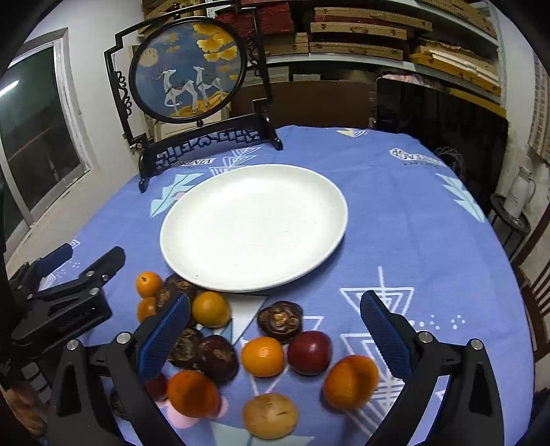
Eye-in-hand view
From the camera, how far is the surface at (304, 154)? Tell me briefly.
The z-distance from the camera to the surface at (304, 154) is 47.3 cm.

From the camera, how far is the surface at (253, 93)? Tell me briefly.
The z-distance from the camera to the surface at (253, 93) is 106.2 cm.

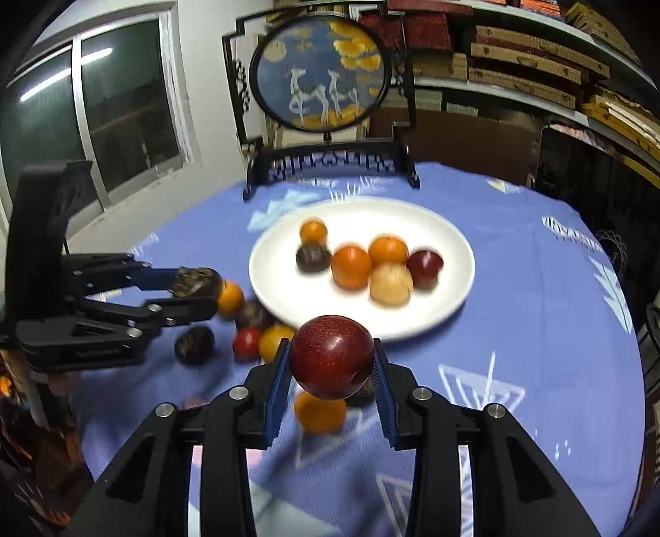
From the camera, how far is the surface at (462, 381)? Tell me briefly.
The z-distance from the camera to the surface at (462, 381) is 18.1 cm.

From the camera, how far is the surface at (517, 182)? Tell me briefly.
The z-distance from the camera to the surface at (517, 182) is 86.3 cm.

